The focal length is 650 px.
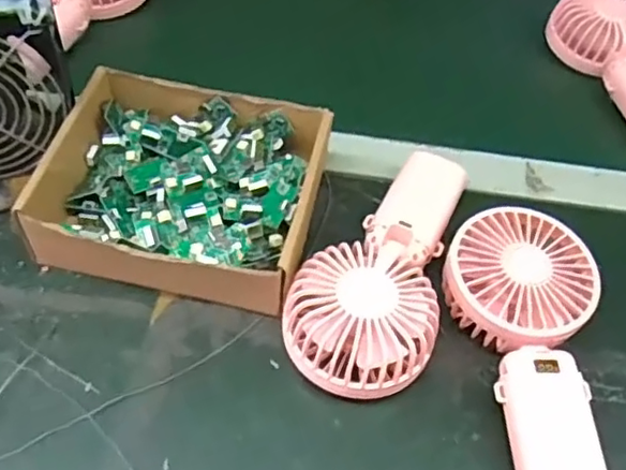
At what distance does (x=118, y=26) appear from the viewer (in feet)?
1.94

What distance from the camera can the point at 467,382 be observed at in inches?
15.39

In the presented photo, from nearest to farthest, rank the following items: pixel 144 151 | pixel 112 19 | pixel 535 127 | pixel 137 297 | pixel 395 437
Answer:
pixel 395 437 < pixel 137 297 < pixel 144 151 < pixel 112 19 < pixel 535 127

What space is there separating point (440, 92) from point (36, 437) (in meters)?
0.61

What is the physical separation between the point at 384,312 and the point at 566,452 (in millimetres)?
119

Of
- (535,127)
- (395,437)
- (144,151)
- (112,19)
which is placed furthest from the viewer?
(535,127)

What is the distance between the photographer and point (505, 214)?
413 mm

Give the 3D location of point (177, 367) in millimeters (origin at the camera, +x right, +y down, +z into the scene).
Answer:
(-79, 77, 379)

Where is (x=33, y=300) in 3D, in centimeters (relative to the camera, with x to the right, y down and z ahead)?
(-17.0, 4.0, 39.7)

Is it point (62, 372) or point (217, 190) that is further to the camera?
point (217, 190)

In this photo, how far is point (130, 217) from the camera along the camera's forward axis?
0.42 m

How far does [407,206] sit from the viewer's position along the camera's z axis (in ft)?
1.41

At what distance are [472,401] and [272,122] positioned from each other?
0.22m

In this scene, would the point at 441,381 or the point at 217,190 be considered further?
the point at 217,190

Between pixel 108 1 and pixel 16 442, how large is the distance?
0.39m

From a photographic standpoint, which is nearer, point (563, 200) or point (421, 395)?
point (421, 395)

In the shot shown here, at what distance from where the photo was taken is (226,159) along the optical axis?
442 millimetres

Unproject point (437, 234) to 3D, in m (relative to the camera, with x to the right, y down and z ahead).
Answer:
(0.080, 0.000, 0.419)

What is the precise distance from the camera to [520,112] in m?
0.71

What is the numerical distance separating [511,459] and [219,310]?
18.9 cm

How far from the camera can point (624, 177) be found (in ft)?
1.64

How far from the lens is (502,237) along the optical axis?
401 mm

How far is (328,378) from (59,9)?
383 millimetres
